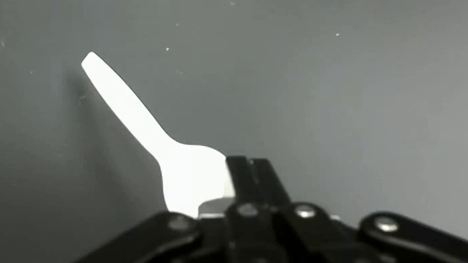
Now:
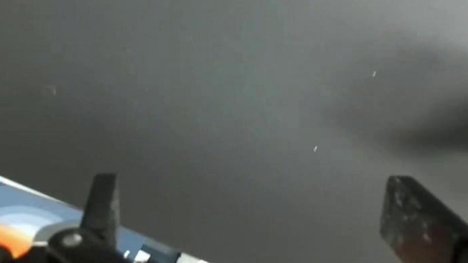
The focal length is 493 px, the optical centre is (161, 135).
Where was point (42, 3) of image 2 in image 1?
[61, 219]
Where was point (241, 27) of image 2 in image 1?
out of view
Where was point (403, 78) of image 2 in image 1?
out of view
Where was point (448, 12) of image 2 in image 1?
out of view
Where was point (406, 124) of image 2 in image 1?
out of view
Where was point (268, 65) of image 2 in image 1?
out of view
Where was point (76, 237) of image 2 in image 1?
on the gripper
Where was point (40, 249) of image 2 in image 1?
on the gripper
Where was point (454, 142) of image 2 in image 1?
out of view
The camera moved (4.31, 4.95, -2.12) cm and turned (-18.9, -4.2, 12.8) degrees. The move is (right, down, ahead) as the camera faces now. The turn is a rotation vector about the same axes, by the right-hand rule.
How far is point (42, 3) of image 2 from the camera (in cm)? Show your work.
Match in image 1: (61, 219)
Lens distortion: small
With the camera's turn undone = (61, 219) rotated by (18.9, 4.2, -12.8) degrees = (101, 72)
Parallax in y = 72 - 3 = 69 px
Pixels from centre = 72 - 135 = -63 px
Depth = (focal length * move down - pixels from centre * move ahead) / parallax = (493 * 4.95 - (-63) * (-2.12)) / 69 = (2440.35 - 133.56) / 69 = 2306.79 / 69 = 33.4 cm
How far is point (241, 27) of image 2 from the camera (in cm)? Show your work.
Match in image 1: out of view, so can't triangulate
Depth by eye ≈ 34.6 cm
